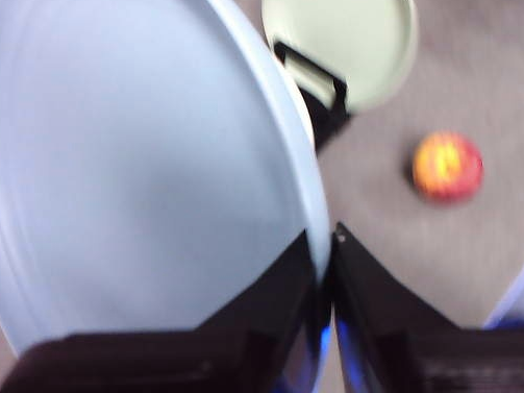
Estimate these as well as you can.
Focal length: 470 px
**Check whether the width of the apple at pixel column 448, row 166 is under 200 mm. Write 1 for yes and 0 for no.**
1

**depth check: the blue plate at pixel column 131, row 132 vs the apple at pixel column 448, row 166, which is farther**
Between the blue plate at pixel column 131, row 132 and the apple at pixel column 448, row 166, the object deeper in the scene is the apple.

